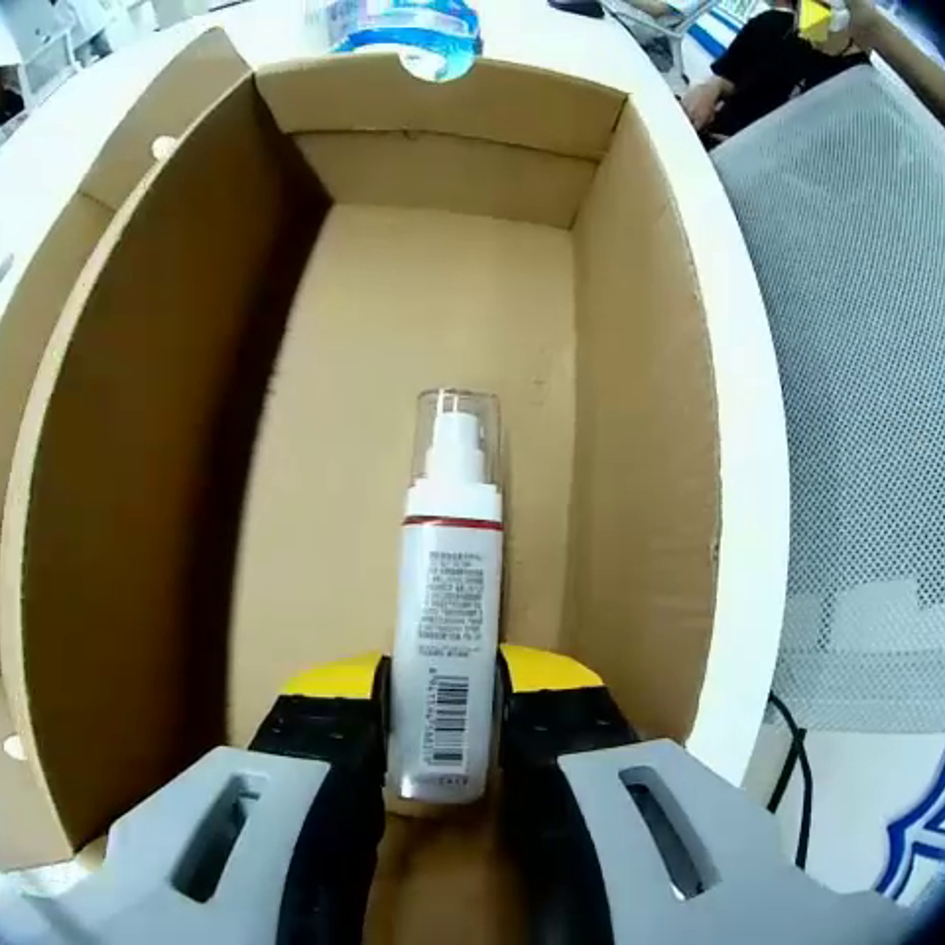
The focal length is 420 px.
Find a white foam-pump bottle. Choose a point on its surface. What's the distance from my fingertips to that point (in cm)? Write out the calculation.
Where the fingertips would meet: at (435, 628), depth: about 12.4 cm
White foam-pump bottle: at (453, 512), depth: about 10.9 cm
Ahead = object depth - fingertip depth = 10.9 - 12.4 = -1.5 cm
Right of the fingertips: about 0.5 cm
Down from the fingertips: about -3.9 cm
Total distance = sqrt(ahead^2 + right^2 + down^2) = sqrt((-1.5)^2 + 0.5^2 + (-3.9)^2) = 4.2 cm
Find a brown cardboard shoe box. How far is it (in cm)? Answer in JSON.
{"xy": [361, 235], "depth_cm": 17.8}
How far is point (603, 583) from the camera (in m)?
0.12
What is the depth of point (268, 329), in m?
0.17
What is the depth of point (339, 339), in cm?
16.6
